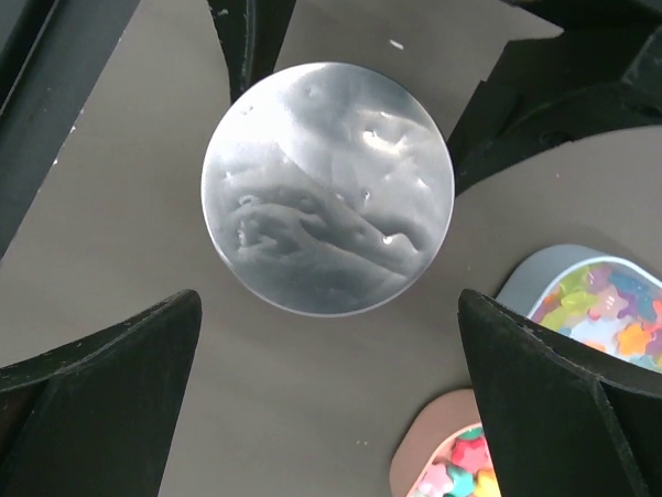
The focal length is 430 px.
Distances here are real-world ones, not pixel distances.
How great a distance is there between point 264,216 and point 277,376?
0.512 feet

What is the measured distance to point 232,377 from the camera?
0.873 ft

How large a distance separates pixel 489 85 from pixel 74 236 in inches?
8.71

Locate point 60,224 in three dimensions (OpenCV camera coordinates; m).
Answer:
(-0.147, -0.013, 0.235)

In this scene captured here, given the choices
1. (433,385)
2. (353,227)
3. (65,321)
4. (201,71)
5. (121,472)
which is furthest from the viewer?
(433,385)

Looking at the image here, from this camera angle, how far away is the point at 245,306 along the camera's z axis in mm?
256

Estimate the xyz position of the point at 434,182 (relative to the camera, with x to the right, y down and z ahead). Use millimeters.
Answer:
(35, -22, 144)

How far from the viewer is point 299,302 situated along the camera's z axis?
15.0cm

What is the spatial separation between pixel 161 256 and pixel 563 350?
0.211 meters

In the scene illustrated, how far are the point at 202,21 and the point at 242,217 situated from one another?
0.136m

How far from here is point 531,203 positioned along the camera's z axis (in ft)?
0.851

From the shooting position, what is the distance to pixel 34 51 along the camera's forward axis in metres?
0.228

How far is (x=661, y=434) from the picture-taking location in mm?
56

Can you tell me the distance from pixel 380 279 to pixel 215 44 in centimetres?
15.7

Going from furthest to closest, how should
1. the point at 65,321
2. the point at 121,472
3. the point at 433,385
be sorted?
the point at 433,385 → the point at 65,321 → the point at 121,472

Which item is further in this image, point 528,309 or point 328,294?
point 528,309

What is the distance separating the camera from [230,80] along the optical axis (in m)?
0.153

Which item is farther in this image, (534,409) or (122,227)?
(122,227)

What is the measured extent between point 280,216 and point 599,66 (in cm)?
9.5

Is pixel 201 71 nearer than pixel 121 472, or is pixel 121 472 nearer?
pixel 121 472

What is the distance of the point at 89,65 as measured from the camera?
0.231m

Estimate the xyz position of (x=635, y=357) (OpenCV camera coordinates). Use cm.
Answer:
(20.3, 7.3, 28.1)

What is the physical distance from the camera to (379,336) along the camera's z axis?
0.885 feet
